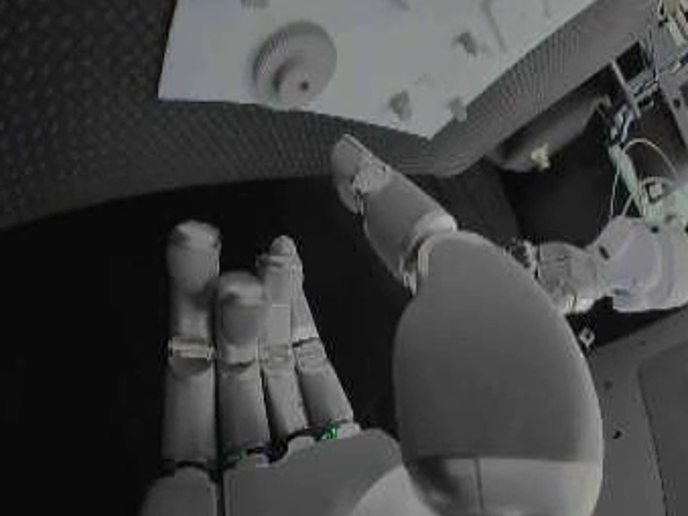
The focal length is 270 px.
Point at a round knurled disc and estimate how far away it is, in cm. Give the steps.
Location: (297, 63)
Edge pixels: (295, 25), (295, 106)
Size in pixels = 106 - 25 = 81 px
True size ≈ 4.5 cm
Distance = focal length × true size / size in pixels = 270 × 4.5 / 81 = 15.0 cm
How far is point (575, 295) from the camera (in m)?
0.307
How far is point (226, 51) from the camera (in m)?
0.133
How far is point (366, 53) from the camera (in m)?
0.197
